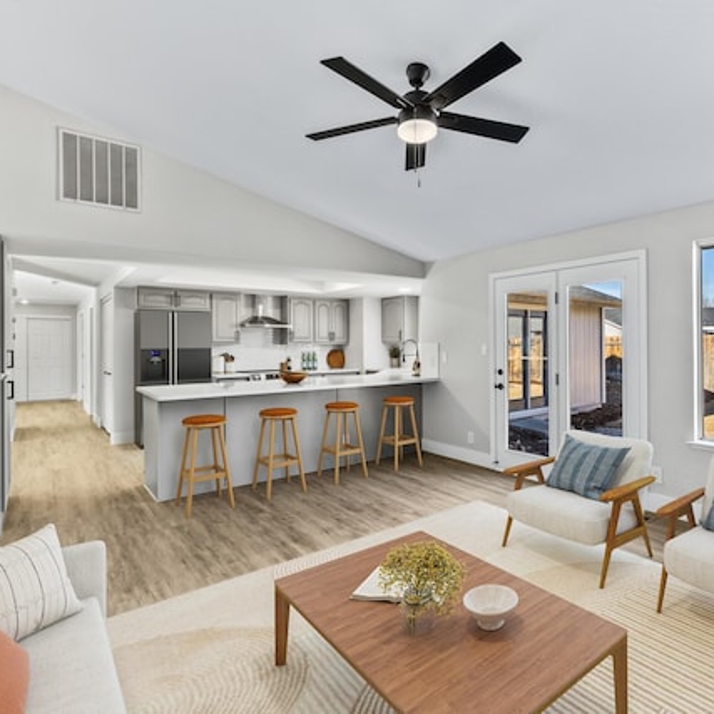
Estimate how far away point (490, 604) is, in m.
1.777
